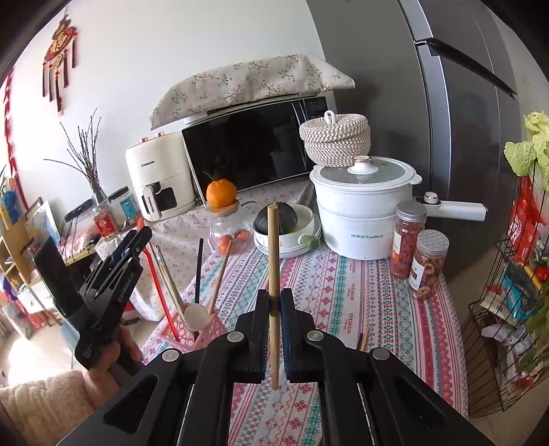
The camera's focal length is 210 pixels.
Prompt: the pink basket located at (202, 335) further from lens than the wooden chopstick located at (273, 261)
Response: yes

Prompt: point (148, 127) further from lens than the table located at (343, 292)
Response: yes

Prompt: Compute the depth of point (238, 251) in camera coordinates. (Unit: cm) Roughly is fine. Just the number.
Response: 57

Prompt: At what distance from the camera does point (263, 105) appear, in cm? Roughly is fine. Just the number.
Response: 51

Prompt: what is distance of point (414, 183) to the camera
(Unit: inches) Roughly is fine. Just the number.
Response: 12

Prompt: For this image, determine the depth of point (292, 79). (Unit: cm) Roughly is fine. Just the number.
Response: 46

